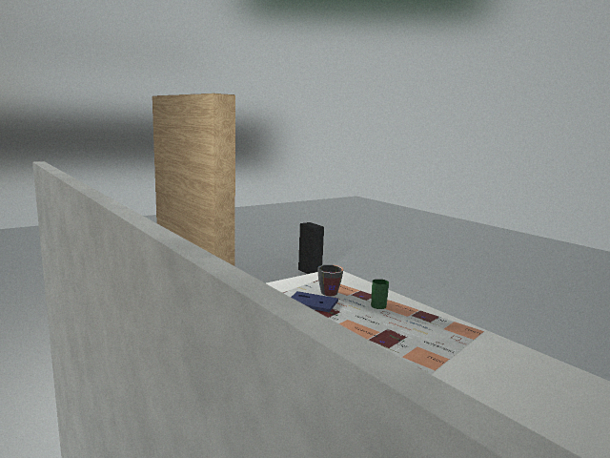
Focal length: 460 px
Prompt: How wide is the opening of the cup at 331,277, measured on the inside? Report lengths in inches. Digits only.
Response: 2

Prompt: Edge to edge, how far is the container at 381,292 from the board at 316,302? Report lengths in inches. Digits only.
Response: 3

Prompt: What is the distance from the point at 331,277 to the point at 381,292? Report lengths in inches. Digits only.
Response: 5

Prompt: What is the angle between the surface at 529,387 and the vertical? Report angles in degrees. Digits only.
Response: 90

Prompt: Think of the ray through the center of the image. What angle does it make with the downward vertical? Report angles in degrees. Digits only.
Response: 77

